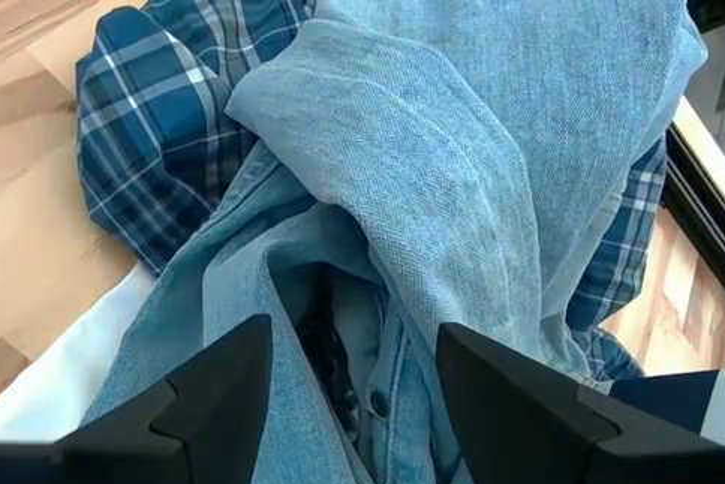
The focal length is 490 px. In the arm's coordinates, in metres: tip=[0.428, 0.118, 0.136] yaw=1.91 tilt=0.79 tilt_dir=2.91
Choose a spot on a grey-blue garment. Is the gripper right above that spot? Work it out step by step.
Grey-blue garment: at (360, 182)
Going straight down, the gripper lands at: (183, 385)
Gap right in the picture ≈ 0.011 m
Gap up in the picture ≈ 0.050 m
Picture right, in the arm's axes = (cos(yaw), sin(yaw)) = (cos(1.91), sin(1.91)) = (-0.333, 0.943)
Picture up, in the arm's axes = (-sin(yaw), cos(yaw)) = (-0.943, -0.333)
Move = gap right * picture right + gap up * picture up = 0.011 * (-0.333, 0.943) + 0.050 * (-0.943, -0.333) = (-0.051, -0.006) m
Goal = tip + move = (0.428, 0.118) + (-0.051, -0.006) = (0.377, 0.112) m
Length of the move = sqrt((-0.051)^2 + (-0.006)^2) = 0.051 m
Lined up (within 0.02 m)? 0.051 >= 0.02, so no
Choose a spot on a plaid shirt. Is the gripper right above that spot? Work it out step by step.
Plaid shirt: at (164, 149)
Going straight down, the gripper lands at: (183, 385)
Gap right in the picture ≈ -0.030 m
Gap up in the picture ≈ 0.089 m
Picture right, in the arm's axes = (cos(yaw), sin(yaw)) = (cos(1.91), sin(1.91)) = (-0.333, 0.943)
Picture up, in the arm's axes = (-sin(yaw), cos(yaw)) = (-0.943, -0.333)
Move = gap right * picture right + gap up * picture up = -0.030 * (-0.333, 0.943) + 0.089 * (-0.943, -0.333) = (-0.074, -0.058) m
Goal = tip + move = (0.428, 0.118) + (-0.074, -0.058) = (0.354, 0.060) m
Length of the move = sqrt((-0.074)^2 + (-0.058)^2) = 0.094 m
Lined up (within 0.02 m)? 0.094 >= 0.02, so no
